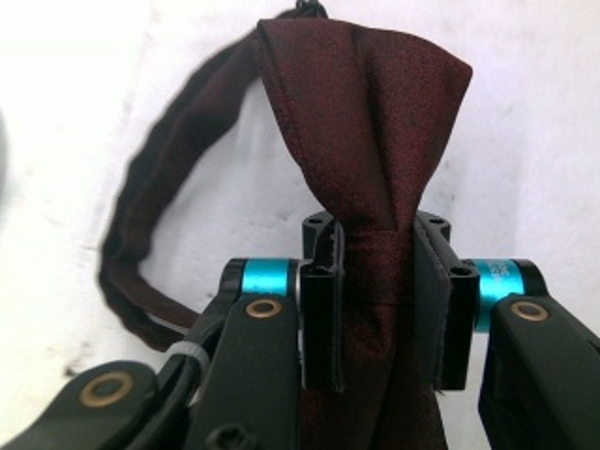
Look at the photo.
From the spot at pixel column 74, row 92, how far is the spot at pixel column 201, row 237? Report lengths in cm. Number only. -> 7.9
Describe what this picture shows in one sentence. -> A black robotic gripper with turquoise parts holds a dark red bow tie by its middle above a white surface.
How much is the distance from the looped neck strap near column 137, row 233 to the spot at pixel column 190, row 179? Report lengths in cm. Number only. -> 2.6
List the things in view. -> Bow tie with strap, gripper, white surface
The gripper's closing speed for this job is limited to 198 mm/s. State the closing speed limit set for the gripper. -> The closing speed limit is 198 mm/s.
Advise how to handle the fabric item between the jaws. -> Grip the center knot gently
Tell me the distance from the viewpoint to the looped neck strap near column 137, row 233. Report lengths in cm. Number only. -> 14.5
